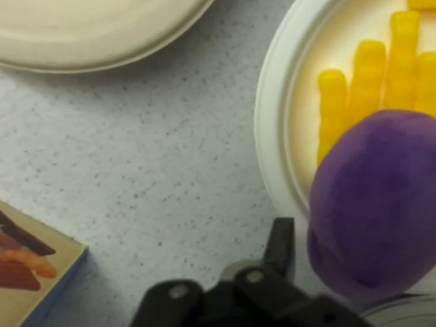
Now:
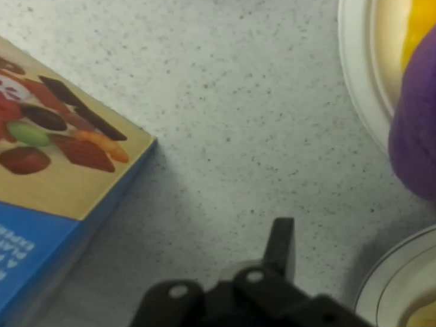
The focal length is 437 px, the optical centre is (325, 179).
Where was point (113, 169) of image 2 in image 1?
[38, 287]
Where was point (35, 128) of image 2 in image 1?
out of view
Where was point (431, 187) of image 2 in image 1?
[343, 288]
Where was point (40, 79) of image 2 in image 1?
out of view
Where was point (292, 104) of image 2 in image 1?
[220, 208]
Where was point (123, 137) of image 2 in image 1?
[52, 250]
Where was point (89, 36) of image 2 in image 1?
[19, 156]
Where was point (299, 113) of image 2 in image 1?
[228, 215]
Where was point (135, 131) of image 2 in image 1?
[64, 242]
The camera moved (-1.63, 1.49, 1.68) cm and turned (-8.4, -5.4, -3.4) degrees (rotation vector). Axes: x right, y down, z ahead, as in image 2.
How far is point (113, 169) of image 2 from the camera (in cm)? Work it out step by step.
Same point in image 1: (38, 287)
Lens distortion: small
Corrected for the turn = (38, 287) rotated by (8.4, 5.4, 3.4) degrees = (95, 202)
Shift in y = 202 - 169 = 33 px
Pixels from centre = 202 - 179 = 23 px
Depth = (focal length × move down - pixels from centre × move ahead) / shift = (437 × 1.49 - 23 × 1.68) / 33 = (651.13 - 38.64) / 33 = 612.49 / 33 = 18.6 cm
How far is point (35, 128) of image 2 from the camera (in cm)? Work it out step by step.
Same point in image 1: out of view, so can't triangulate
Estimated depth ≈ 17.5 cm
